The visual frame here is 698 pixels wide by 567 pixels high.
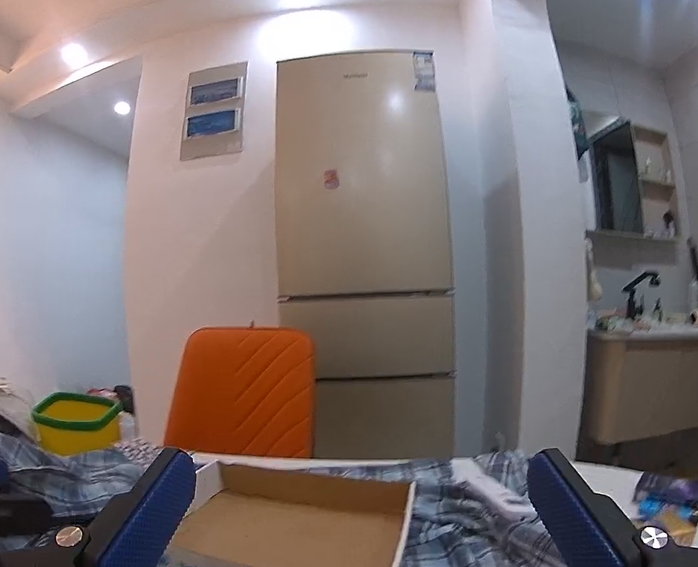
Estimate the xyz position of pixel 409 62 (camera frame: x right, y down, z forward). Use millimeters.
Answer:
(189, -736, 1171)

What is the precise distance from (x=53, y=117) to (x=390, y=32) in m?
2.474

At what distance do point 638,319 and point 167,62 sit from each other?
2.678m

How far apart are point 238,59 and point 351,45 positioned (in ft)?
1.837

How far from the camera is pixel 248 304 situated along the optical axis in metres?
1.706

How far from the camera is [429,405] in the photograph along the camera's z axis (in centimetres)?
113.7

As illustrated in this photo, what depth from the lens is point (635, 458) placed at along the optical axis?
148.0 cm

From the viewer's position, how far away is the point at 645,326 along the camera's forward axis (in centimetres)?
124.5

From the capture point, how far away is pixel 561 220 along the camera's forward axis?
119.5 centimetres

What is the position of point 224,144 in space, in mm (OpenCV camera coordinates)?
(-577, -659, 1729)

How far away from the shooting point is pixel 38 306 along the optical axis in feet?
7.483

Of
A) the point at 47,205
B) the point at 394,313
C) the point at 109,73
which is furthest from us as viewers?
the point at 47,205

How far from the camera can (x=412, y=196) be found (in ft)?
3.805

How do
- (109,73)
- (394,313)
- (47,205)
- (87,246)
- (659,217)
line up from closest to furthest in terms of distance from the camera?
(394,313) < (659,217) < (109,73) < (47,205) < (87,246)

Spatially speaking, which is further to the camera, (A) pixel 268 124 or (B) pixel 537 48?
(A) pixel 268 124

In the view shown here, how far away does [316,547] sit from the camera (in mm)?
316

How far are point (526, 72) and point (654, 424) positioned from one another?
1.408 meters

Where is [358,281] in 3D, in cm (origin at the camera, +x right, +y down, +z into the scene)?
(2.7, -0.5, 116.2)

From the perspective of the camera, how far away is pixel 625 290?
59.14 inches

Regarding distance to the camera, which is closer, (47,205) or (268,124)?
(268,124)

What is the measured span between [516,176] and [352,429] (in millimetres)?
977

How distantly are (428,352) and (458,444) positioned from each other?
0.760 meters

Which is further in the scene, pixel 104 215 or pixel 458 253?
pixel 104 215
